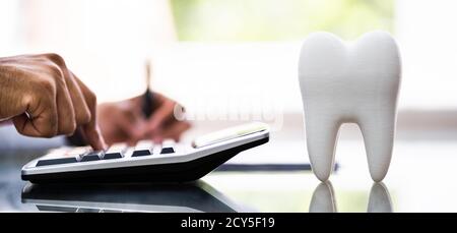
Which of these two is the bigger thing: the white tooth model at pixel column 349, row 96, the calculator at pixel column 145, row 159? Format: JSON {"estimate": "calculator"}
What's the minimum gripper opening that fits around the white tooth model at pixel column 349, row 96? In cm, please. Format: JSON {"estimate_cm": 7.2}
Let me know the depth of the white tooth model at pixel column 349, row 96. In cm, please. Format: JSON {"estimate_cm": 67.1}
